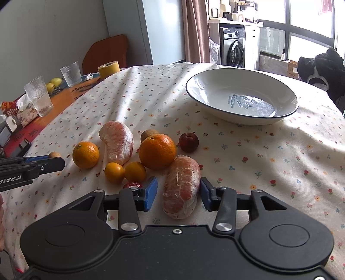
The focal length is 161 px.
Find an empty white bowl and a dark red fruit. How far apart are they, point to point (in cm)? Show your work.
Empty white bowl: pixel (215, 71), depth ≈ 32.3 cm
Dark red fruit: pixel (189, 142), depth ≈ 19.8 cm
Offset across the image ≈ 17.1 cm
Depth offset = 32.3 - 19.8 = 12.5 cm
Total distance = √(offset across the image² + depth offset²) = √(17.1² + 12.5²) = 21.2 cm
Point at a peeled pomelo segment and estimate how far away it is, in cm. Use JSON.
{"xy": [181, 185], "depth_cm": 14.7}
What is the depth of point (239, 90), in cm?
30.8
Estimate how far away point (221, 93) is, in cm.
30.5
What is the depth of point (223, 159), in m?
0.190
